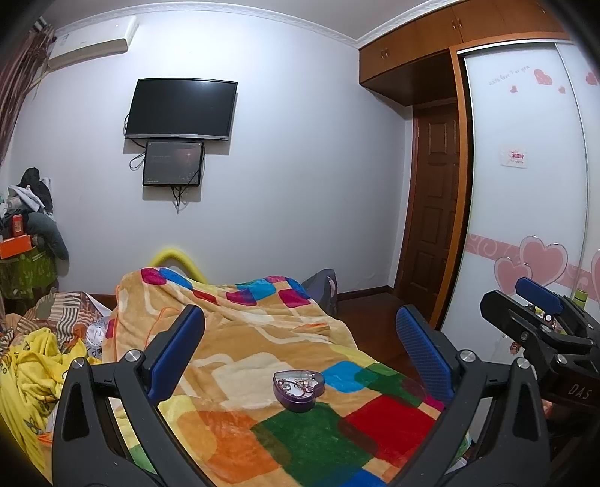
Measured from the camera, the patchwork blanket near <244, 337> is twenty-one inches away.
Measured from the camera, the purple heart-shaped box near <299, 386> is fifteen inches away.
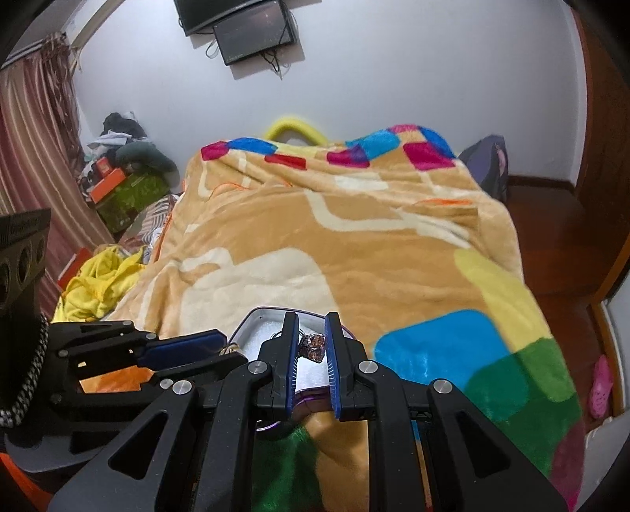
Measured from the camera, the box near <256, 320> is seven inches away.
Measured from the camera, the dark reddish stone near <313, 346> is five inches away.
